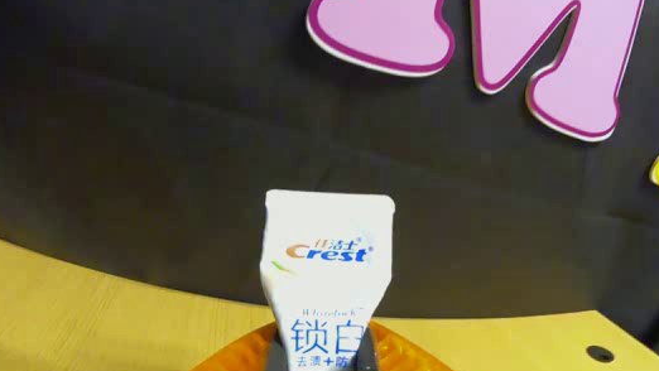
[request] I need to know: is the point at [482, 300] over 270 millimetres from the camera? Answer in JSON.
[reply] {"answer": true}
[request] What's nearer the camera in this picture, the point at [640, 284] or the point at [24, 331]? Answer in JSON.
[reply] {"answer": "point at [24, 331]"}
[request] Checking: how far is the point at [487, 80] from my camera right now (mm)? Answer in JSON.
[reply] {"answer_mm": 309}
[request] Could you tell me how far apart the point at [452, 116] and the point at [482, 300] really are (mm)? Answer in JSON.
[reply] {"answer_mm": 288}
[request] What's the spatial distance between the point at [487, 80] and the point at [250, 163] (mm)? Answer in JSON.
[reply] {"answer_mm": 211}
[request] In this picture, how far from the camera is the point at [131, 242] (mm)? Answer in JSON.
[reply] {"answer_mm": 349}
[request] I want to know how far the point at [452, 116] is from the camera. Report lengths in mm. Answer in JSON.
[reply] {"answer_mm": 322}
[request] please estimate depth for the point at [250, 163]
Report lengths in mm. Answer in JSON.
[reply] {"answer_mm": 317}
